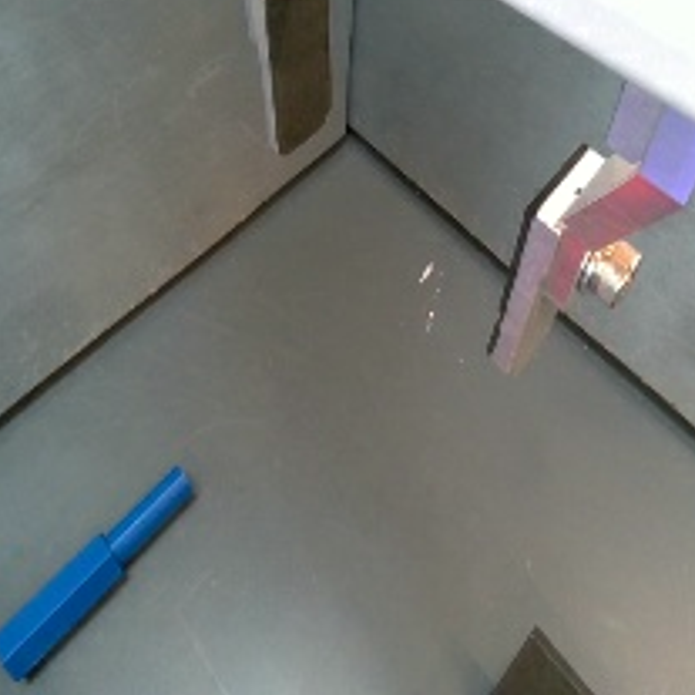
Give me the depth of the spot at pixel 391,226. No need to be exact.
I'd estimate 0.39 m.
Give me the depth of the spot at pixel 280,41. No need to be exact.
I'd estimate 0.12 m.
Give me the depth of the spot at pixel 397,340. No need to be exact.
I'd estimate 0.34 m.
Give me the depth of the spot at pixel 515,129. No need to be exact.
I'd estimate 0.35 m.
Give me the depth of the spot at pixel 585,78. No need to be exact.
I'd estimate 0.32 m.
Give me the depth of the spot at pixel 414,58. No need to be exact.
I'd estimate 0.39 m.
